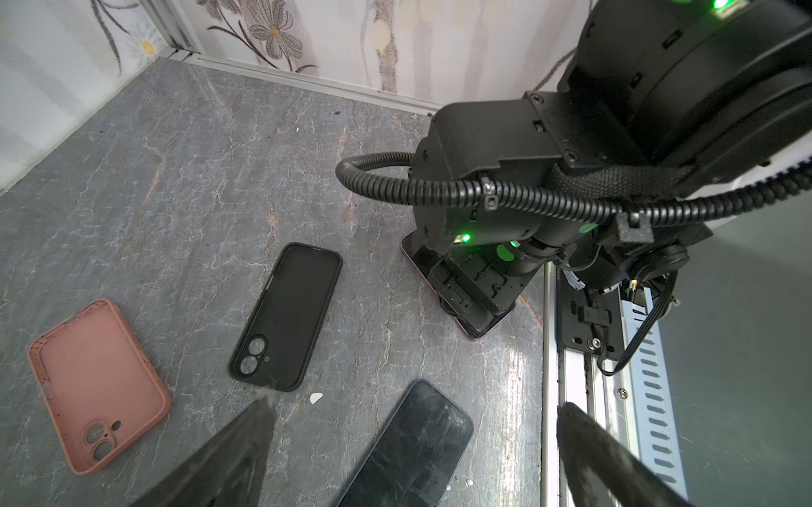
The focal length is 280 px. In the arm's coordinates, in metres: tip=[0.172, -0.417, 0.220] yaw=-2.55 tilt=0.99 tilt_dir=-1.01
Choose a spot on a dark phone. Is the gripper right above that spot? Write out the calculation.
Dark phone: pixel (417, 448)
Going straight down, the gripper lands at: (402, 421)
Gap right in the image ≈ 0.014 m
Gap up in the image ≈ -0.022 m
Image right, in the arm's axes = (cos(yaw), sin(yaw)) = (cos(-2.55), sin(-2.55)) = (-0.830, -0.558)
Image up, in the arm's axes = (-sin(yaw), cos(yaw)) = (0.558, -0.830)
Move = gap right · image right + gap up · image up = 0.014 · (-0.830, -0.558) + (-0.022) · (0.558, -0.830) = (-0.024, 0.010) m
New position = tip + move = (0.172, -0.417) + (-0.024, 0.010) = (0.148, -0.407) m
Length of the move = √((-0.024)² + 0.010²) = 0.026 m
Lined up (within 0.02 m)? 0.026 ≥ 0.02, so no
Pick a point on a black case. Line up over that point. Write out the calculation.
Black case: pixel (288, 316)
Going straight down, the gripper lands at: (402, 421)
Gap right in the image ≈ -0.128 m
Gap up in the image ≈ 0.097 m
Image right, in the arm's axes = (cos(yaw), sin(yaw)) = (cos(-2.55), sin(-2.55)) = (-0.830, -0.558)
Image up, in the arm's axes = (-sin(yaw), cos(yaw)) = (0.558, -0.830)
Move = gap right · image right + gap up · image up = -0.128 · (-0.830, -0.558) + 0.097 · (0.558, -0.830) = (0.160, -0.009) m
New position = tip + move = (0.172, -0.417) + (0.160, -0.009) = (0.332, -0.426) m
Length of the move = √(0.160² + (-0.009)²) = 0.160 m
Already lined up (within 0.02 m)? 0.160 ≥ 0.02, so no
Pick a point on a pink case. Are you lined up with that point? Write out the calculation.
Pink case: pixel (98, 387)
Going straight down, the gripper lands at: (402, 421)
Gap right in the image ≈ -0.293 m
Gap up in the image ≈ 0.030 m
Image right, in the arm's axes = (cos(yaw), sin(yaw)) = (cos(-2.55), sin(-2.55)) = (-0.830, -0.558)
Image up, in the arm's axes = (-sin(yaw), cos(yaw)) = (0.558, -0.830)
Move = gap right · image right + gap up · image up = -0.293 · (-0.830, -0.558) + 0.030 · (0.558, -0.830) = (0.260, 0.139) m
New position = tip + move = (0.172, -0.417) + (0.260, 0.139) = (0.432, -0.278) m
Length of the move = √(0.260² + 0.139²) = 0.295 m
Lined up (within 0.02 m)? 0.295 ≥ 0.02, so no
